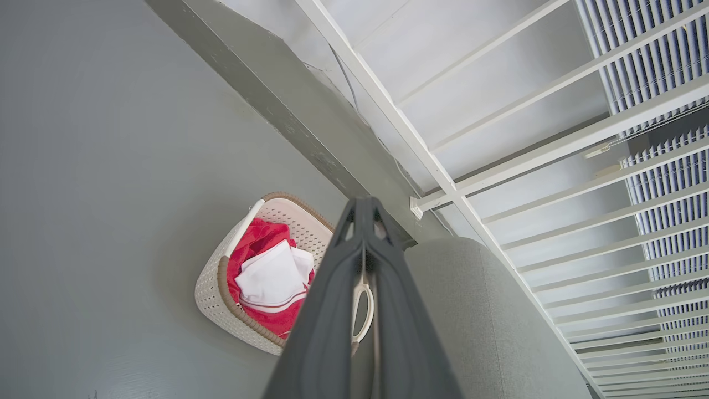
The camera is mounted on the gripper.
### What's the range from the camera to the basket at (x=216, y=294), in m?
approximately 0.347 meters

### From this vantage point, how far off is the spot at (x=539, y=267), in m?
approximately 1.145 meters

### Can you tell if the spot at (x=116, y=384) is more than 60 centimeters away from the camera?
no

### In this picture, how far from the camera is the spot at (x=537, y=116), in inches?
approximately 38.0 inches

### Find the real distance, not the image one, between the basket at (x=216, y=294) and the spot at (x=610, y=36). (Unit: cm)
approximately 97.5 centimeters

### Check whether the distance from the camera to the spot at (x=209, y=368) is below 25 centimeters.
no

